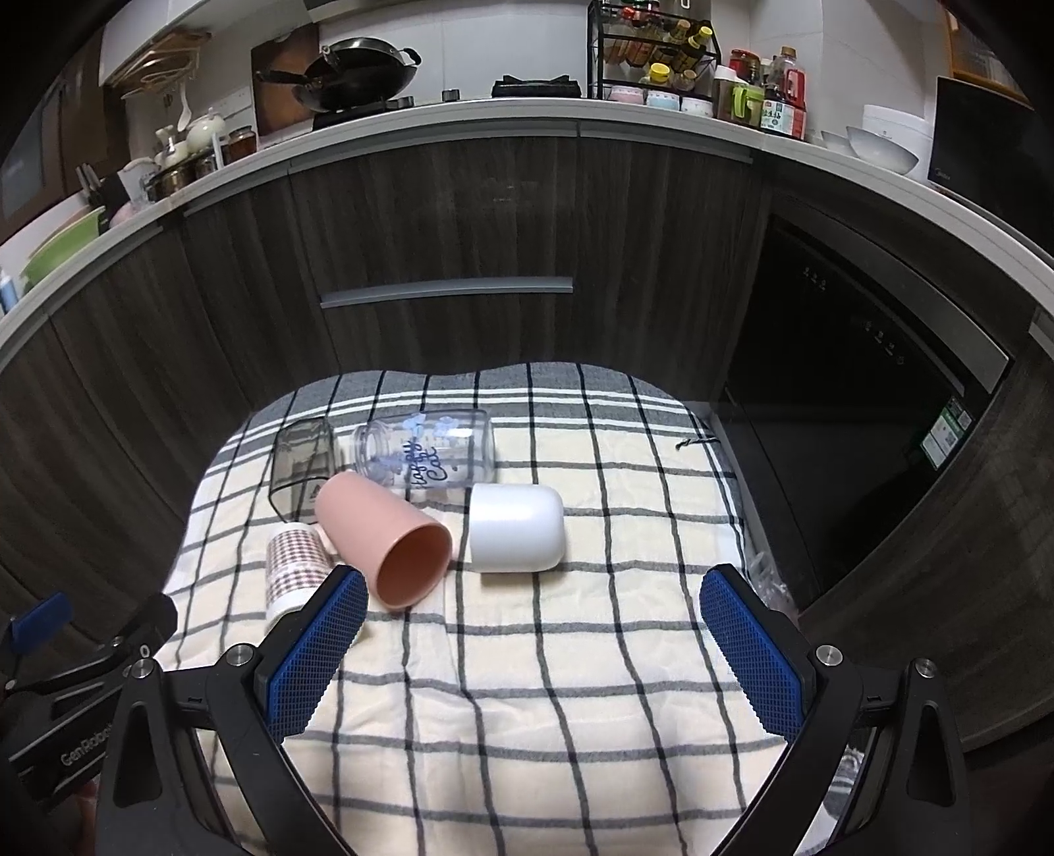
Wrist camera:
Input: If this photo were placed immediately to the left of another photo, would the houndstooth paper cup @ (298, 563) be closer to the join than to this photo's outer edge?
Output: no
Input: Dragging a cursor across the photo from the right edge to the left edge, which would it pass first, the houndstooth paper cup @ (298, 563) or the white cup @ (514, 521)?
Output: the white cup
